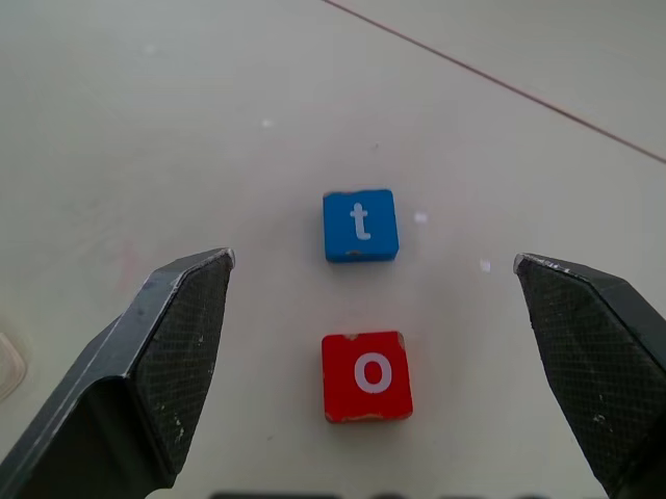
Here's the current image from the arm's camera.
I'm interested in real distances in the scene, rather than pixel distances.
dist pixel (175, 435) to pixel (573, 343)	7.4 centimetres
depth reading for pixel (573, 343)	7.7 centimetres
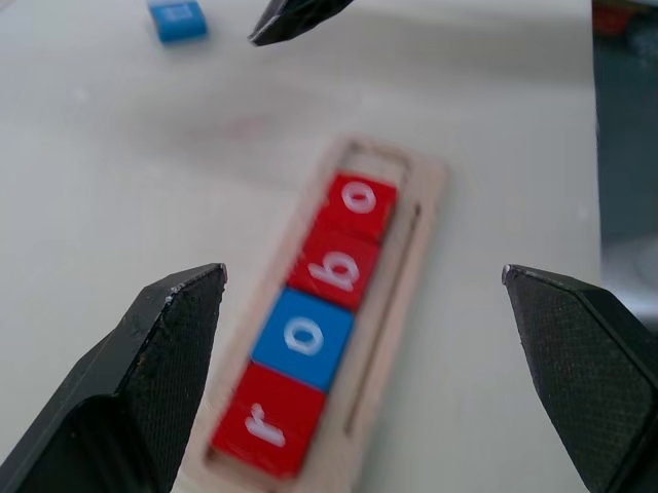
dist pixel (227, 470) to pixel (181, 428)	6.8 centimetres
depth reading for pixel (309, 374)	14.5 centimetres
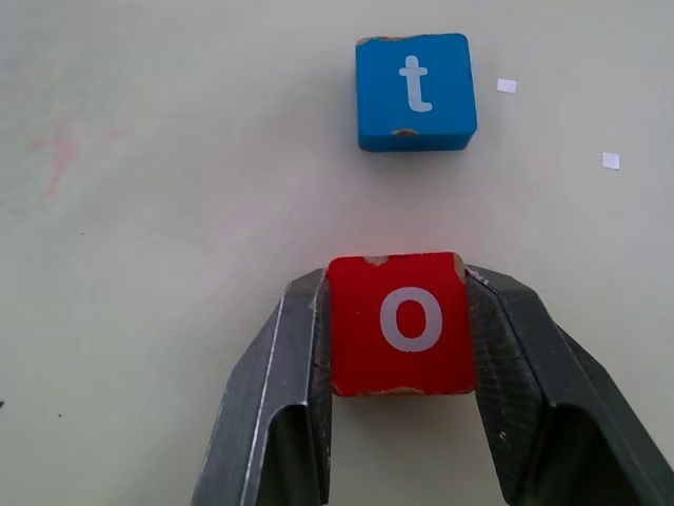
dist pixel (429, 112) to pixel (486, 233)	3.4 centimetres
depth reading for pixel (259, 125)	11.4 centimetres
